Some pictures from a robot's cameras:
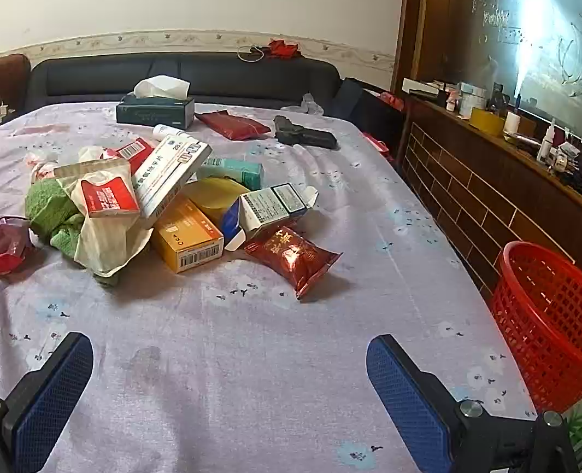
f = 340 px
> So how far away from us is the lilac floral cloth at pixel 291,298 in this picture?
0.261m
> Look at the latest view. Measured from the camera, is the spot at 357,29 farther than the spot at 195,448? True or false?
True
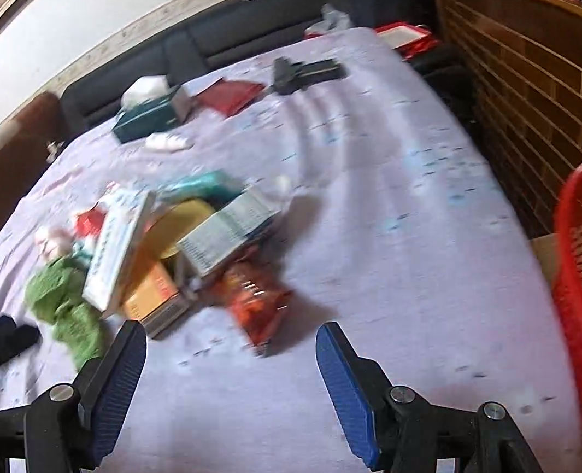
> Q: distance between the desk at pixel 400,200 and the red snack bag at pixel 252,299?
0.146m
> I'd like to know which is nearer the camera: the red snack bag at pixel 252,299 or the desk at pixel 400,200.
The red snack bag
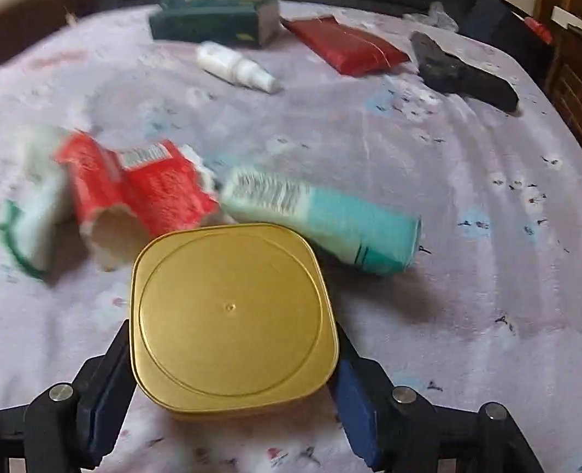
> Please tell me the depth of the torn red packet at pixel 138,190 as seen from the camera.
0.150m
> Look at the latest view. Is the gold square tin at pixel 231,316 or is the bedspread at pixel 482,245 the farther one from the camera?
The bedspread
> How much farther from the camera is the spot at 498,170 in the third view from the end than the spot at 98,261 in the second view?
0.456m
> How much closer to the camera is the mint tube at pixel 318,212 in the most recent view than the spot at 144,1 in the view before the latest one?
1.295m
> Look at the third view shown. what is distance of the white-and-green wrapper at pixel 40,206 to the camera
0.134m
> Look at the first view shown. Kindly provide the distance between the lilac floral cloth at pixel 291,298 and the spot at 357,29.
1.911m
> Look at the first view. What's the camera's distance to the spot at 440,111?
0.993m
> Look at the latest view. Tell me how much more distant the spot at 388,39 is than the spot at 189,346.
0.294m
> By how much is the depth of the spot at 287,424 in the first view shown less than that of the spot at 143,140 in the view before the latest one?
0.381m
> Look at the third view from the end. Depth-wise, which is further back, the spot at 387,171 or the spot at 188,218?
The spot at 387,171
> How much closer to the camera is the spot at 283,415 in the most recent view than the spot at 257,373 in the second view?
0.090m
